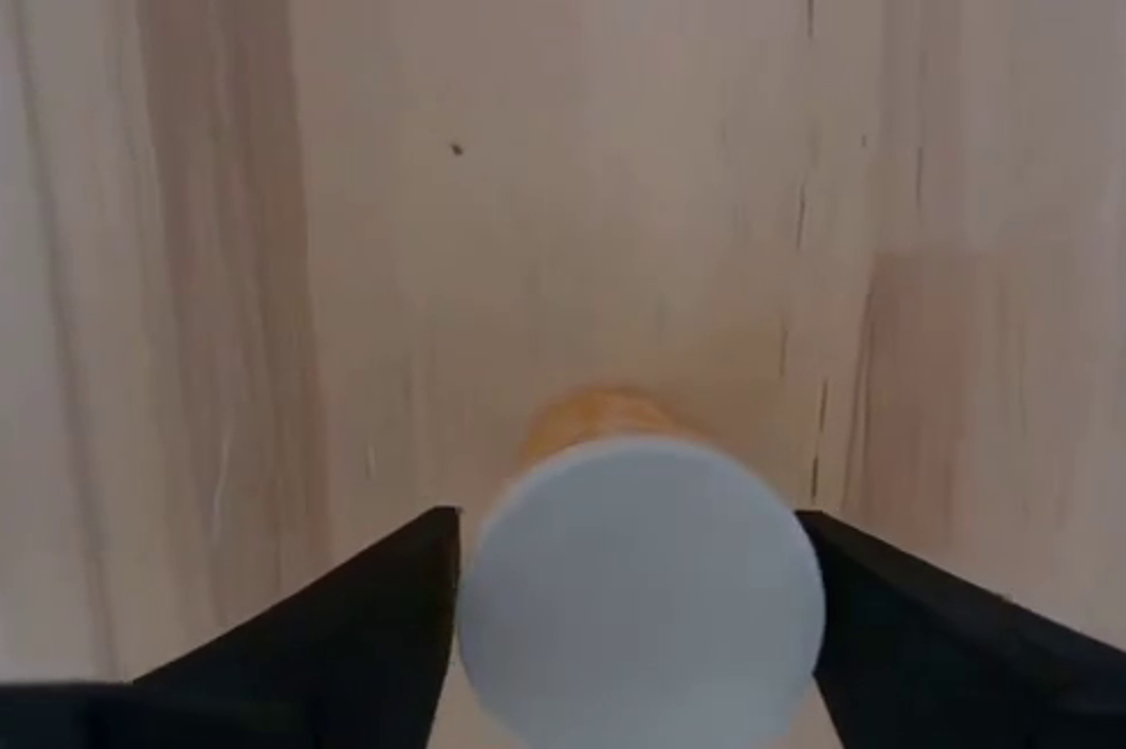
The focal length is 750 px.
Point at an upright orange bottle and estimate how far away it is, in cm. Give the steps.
Location: (639, 603)
Opposite edges: (483, 519), (804, 687)
Size in the image = √((804 − 483)² + (687 − 519)²) = 362 px
Actual size ≈ 4.4 cm
Distance from the camera = focal length × actual size / size in the image = 750 × 4.4 / 362 = 9.1 cm
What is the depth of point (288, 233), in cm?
14.4
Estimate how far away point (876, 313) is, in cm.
14.8
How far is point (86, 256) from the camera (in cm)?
14.4
